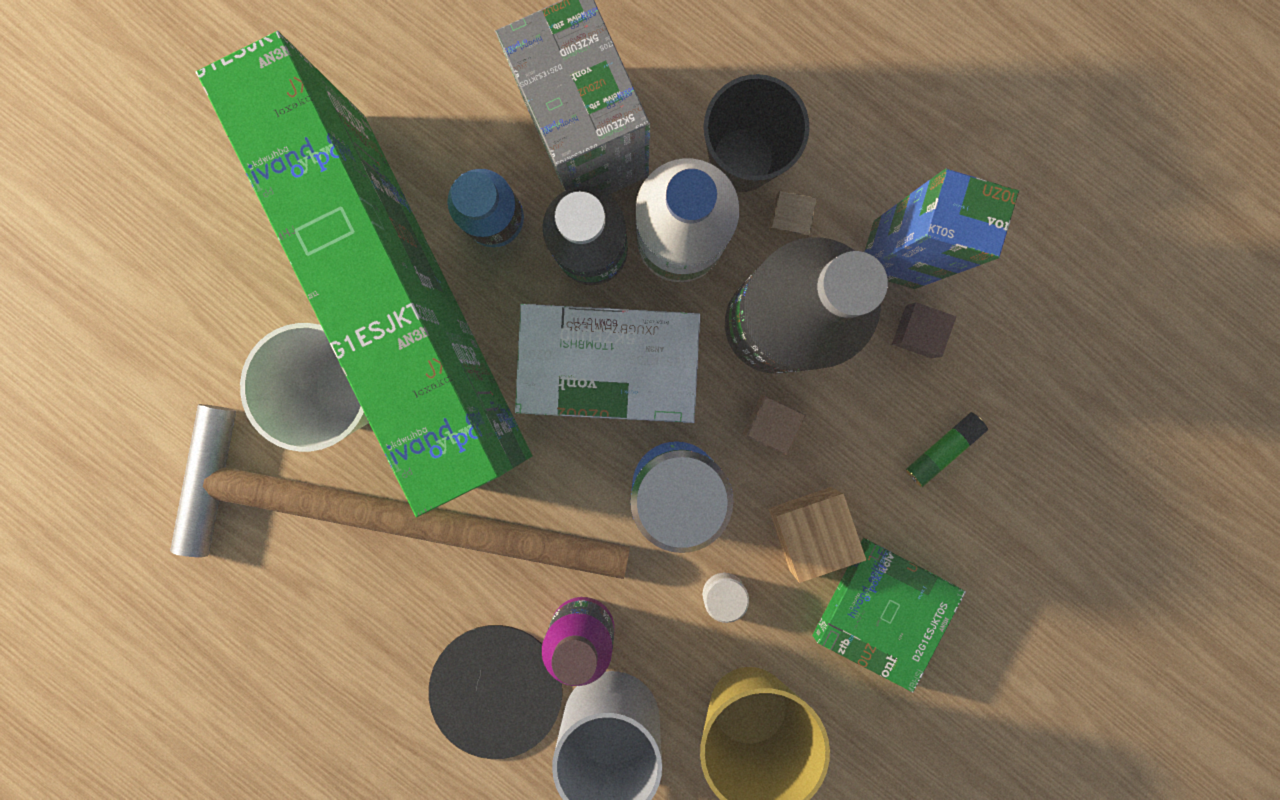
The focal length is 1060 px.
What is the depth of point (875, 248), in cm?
75.1
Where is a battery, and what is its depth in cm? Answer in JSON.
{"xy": [946, 449], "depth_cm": 77.8}
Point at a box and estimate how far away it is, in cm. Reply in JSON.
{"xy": [607, 363], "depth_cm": 72.4}
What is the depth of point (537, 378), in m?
0.72
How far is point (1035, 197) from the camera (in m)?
0.79
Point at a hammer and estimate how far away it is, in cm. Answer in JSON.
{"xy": [358, 510], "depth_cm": 77.2}
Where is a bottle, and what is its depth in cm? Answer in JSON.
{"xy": [579, 642], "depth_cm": 69.9}
